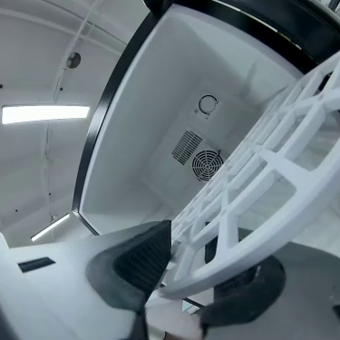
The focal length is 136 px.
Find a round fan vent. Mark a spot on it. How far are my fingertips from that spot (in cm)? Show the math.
Where the fingertips would meet: at (182, 217), depth ≈ 10.7 cm
Round fan vent: at (206, 163), depth ≈ 33.7 cm
Forward = object depth - fingertip depth = 33.7 - 10.7 = 23.0 cm
Right of the fingertips ≈ 4.4 cm
Down from the fingertips ≈ -2.7 cm
Straight-line distance = √(forward² + right² + down²) = √(23.0² + 4.4² + (-2.7)²) = 23.6 cm
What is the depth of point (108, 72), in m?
2.14
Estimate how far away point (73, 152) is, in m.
2.66
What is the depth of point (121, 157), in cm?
23.3
